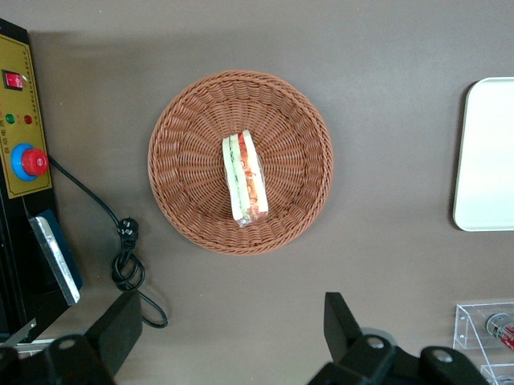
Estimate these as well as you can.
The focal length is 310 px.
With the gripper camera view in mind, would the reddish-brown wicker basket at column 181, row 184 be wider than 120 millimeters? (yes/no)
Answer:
yes
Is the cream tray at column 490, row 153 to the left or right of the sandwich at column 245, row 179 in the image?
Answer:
right
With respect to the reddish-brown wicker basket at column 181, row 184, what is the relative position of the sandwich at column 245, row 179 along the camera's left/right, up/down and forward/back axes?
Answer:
115 millimeters to the right; 5 millimeters up; 85 millimeters back
